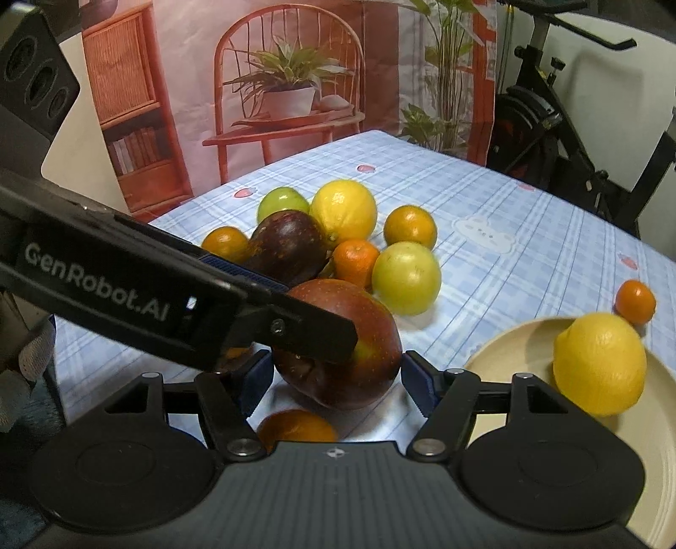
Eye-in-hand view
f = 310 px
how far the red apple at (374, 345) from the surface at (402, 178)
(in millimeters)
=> 294 mm.
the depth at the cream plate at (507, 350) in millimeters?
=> 155 mm.
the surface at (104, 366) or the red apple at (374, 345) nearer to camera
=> The red apple at (374, 345).
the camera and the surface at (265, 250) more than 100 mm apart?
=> Yep.
